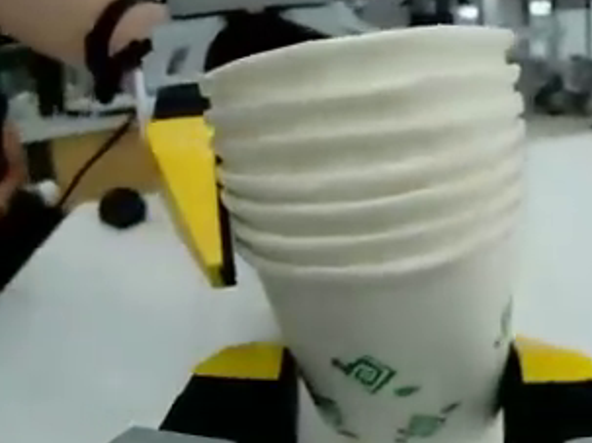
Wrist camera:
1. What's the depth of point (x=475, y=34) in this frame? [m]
Around 0.056 metres.
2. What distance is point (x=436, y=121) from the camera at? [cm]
Around 5.7 centimetres.
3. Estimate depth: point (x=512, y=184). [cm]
Around 6.5 centimetres.
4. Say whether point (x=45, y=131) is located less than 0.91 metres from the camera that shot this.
No.
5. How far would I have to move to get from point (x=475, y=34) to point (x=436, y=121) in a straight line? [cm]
Around 1.7 centimetres.
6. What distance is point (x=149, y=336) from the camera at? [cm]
Around 28.9 centimetres.
